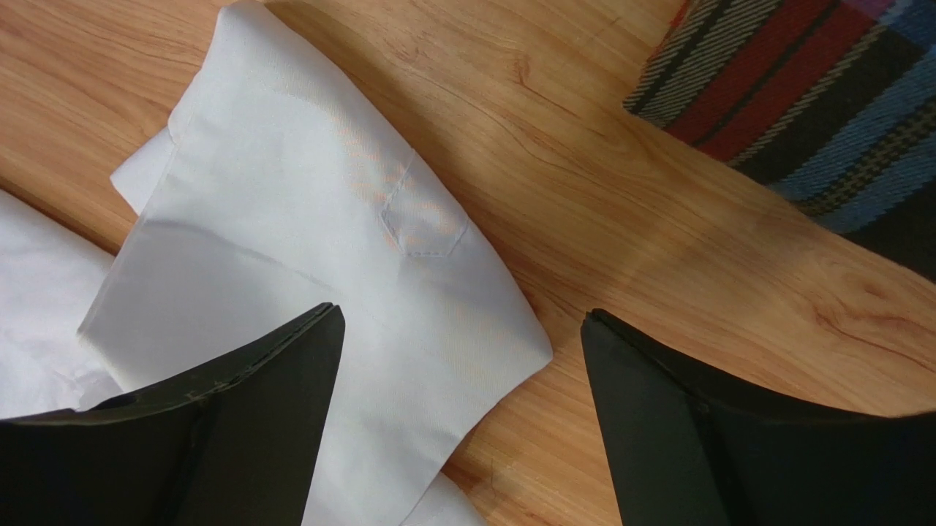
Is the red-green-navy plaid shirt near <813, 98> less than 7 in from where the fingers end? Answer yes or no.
Yes

